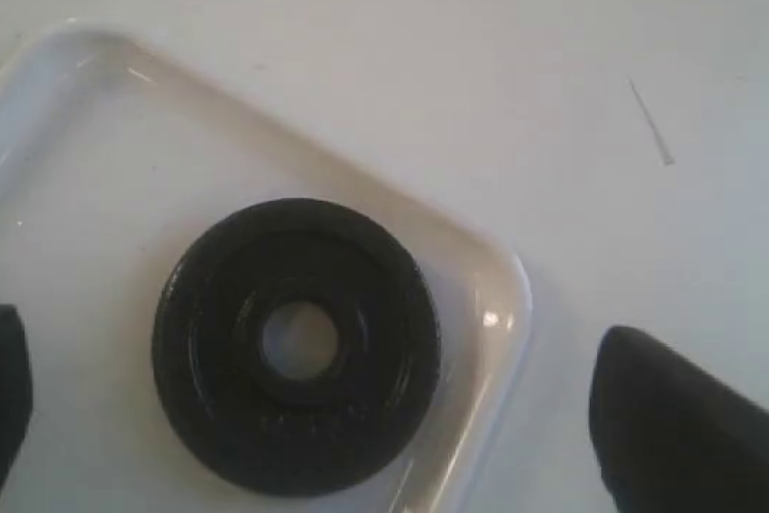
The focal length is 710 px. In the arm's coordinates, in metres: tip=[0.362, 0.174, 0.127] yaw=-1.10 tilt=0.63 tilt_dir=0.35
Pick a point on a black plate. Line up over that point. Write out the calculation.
Black plate: at (295, 344)
Where the gripper would land: (288, 399)
Error right in the image ~ 0.003 m
Error up in the image ~ 0.017 m
Image right, in the arm's axes = (cos(yaw), sin(yaw)) = (cos(-1.10), sin(-1.10)) = (0.454, -0.891)
Image up, in the arm's axes = (-sin(yaw), cos(yaw)) = (0.891, 0.454)
Move = error right * image right + error up * image up = 0.003 * (0.454, -0.891) + 0.017 * (0.891, 0.454) = (0.017, 0.005) m
Target = tip + move = (0.362, 0.174) + (0.017, 0.005) = (0.379, 0.179) m
Distance to move = sqrt(0.017**2 + 0.005**2) = 0.018 m
Lined up to begin with (within 0.02 m)? 0.018 < 0.02, so yes
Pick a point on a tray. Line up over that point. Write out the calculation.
Tray: at (87, 178)
Where the gripper would land: (288, 399)
Error right in the image ~ -0.071 m
Error up in the image ~ 0.073 m
Image right, in the arm's axes = (cos(yaw), sin(yaw)) = (cos(-1.10), sin(-1.10)) = (0.454, -0.891)
Image up, in the arm's axes = (-sin(yaw), cos(yaw)) = (0.891, 0.454)
Move = error right * image right + error up * image up = -0.071 * (0.454, -0.891) + 0.073 * (0.891, 0.454) = (0.033, 0.096) m
Target = tip + move = (0.362, 0.174) + (0.033, 0.096) = (0.395, 0.270) m
Distance to move = sqrt(0.033**2 + 0.096**2) = 0.102 m
Lined up to begin with (within 0.02 m)? 0.102 >= 0.02, so no
